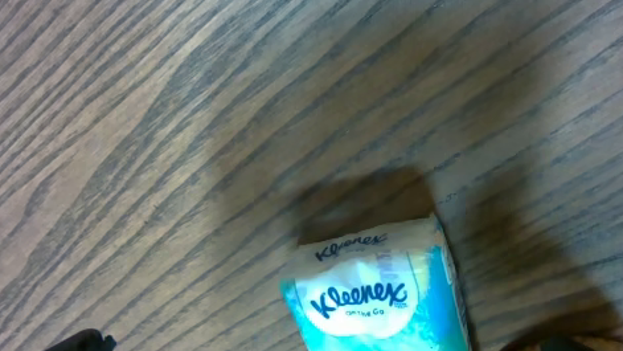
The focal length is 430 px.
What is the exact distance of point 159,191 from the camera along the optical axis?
16.2 centimetres

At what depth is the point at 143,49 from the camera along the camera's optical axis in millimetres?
144

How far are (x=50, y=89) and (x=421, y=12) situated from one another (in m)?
0.128

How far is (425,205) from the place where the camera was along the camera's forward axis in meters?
0.142

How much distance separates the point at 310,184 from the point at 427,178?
0.130 ft

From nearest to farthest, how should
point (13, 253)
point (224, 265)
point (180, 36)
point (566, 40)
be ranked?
point (566, 40) < point (180, 36) < point (224, 265) < point (13, 253)

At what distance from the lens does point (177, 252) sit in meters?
0.170

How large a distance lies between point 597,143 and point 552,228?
0.098ft

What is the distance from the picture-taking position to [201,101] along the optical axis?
0.480 ft

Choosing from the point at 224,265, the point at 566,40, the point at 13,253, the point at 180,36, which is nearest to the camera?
the point at 566,40

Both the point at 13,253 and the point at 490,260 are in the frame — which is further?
the point at 13,253

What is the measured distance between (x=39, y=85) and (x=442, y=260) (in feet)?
0.490

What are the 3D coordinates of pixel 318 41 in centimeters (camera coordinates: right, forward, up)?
(0.2, 13.2, 4.0)

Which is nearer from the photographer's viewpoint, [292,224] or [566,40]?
[566,40]

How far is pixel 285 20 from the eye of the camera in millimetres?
132

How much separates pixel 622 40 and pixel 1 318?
0.878 ft

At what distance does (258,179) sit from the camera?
0.497 ft

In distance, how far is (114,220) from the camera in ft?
0.560

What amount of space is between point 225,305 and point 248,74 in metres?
0.092

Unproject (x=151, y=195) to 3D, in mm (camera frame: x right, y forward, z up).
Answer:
(-59, 163, -8)

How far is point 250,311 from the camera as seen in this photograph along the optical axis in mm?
172

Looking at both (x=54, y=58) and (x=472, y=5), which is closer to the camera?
(x=472, y=5)

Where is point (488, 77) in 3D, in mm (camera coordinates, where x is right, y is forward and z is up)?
(52, 125, 29)
